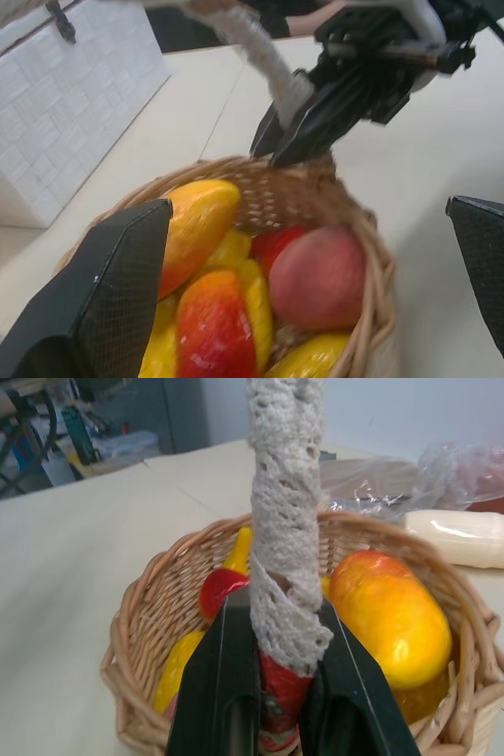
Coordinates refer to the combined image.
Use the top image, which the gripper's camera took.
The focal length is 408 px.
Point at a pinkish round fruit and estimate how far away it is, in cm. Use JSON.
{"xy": [316, 278], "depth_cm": 22.5}
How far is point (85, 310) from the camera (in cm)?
5.9
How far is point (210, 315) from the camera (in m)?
0.226
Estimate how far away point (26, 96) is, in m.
0.399
